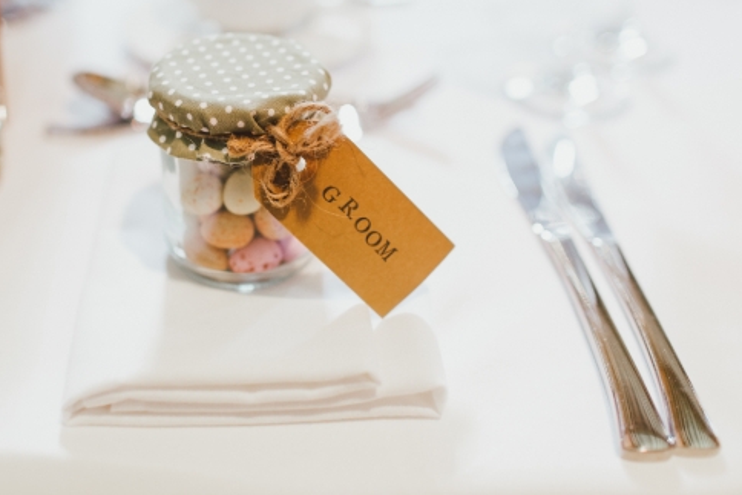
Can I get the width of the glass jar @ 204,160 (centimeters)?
Approximately 6.0 centimeters.
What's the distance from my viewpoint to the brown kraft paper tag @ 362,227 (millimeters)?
It's roughly 374 millimeters from the lens.
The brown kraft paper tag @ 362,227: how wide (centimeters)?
Best guess: 3.6 centimeters.
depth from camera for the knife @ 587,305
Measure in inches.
15.8 inches from the camera.
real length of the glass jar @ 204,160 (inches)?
Estimated 3.5 inches.
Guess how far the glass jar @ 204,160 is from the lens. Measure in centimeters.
Somewhere near 36.7 centimeters.
